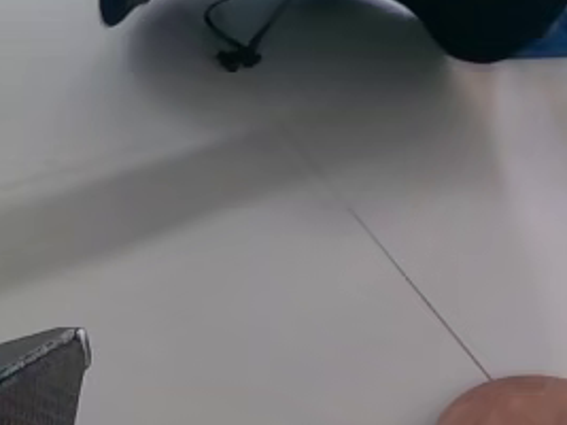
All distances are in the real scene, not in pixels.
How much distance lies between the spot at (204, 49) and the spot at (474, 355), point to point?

0.353 m.

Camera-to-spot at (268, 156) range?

0.587 m.

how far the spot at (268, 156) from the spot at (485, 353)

0.212 m.

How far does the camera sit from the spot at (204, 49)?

0.686 m.

